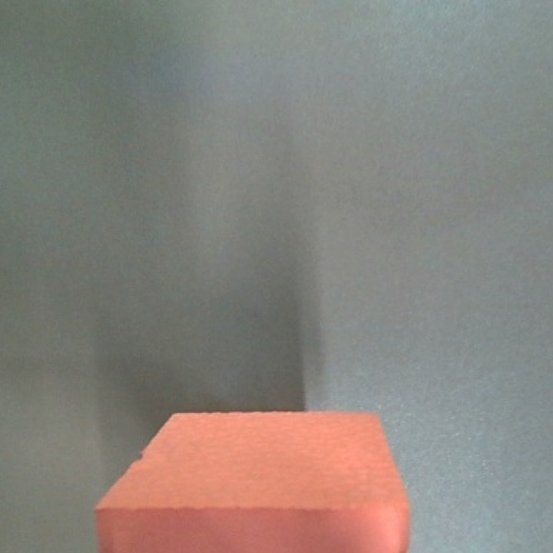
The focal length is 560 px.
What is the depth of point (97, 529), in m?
0.108
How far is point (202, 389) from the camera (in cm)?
22.4
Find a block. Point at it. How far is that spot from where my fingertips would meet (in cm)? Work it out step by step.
Where the fingertips would meet: pixel (275, 546), depth ≈ 16.4 cm
Block: pixel (256, 527), depth ≈ 10.7 cm
Forward = object depth - fingertip depth = 10.7 - 16.4 = -5.7 cm
Right of the fingertips ≈ 0.0 cm
Down from the fingertips ≈ -2.4 cm
Total distance = √(forward² + right² + down²) = √((-5.7)² + 0.0² + (-2.4)²) = 6.2 cm
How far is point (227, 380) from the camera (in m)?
0.224
